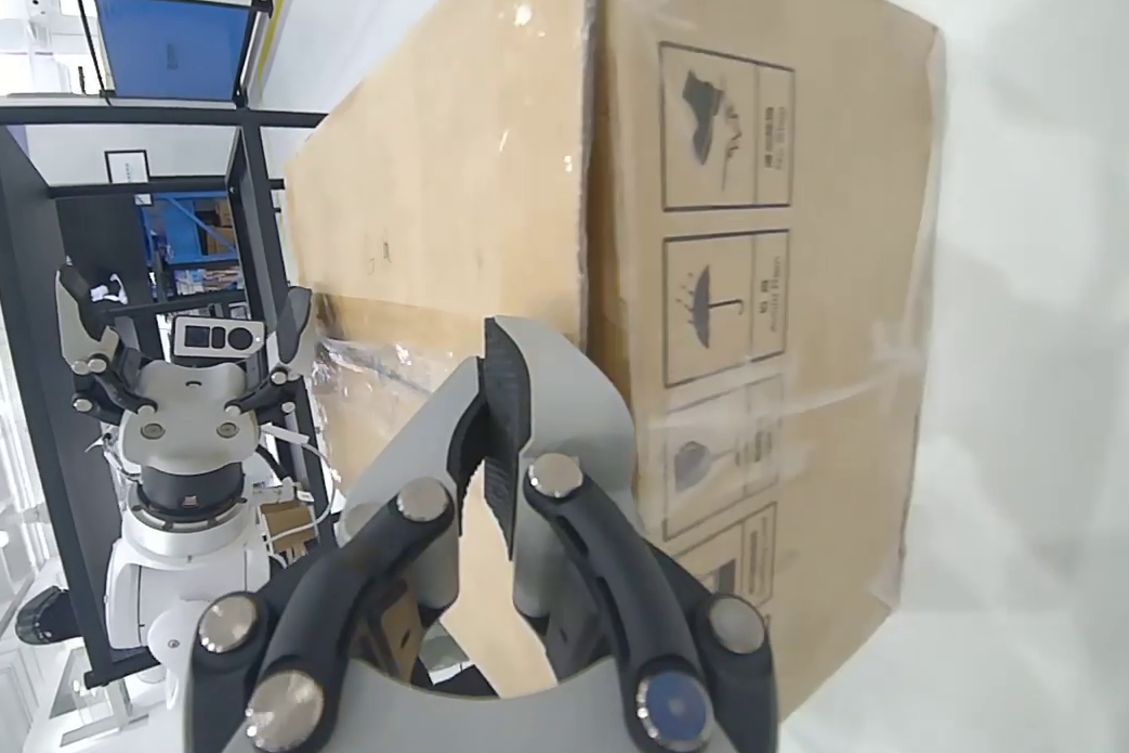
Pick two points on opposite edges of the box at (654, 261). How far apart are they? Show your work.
Actual size ≈ 25.8 cm
Endpoints: (347, 98), (919, 401)
Apparent size = √((919 - 347)² + (401 - 98)²) = 647 px
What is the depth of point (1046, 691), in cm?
17.9
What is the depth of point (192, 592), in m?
0.329
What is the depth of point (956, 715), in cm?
20.9
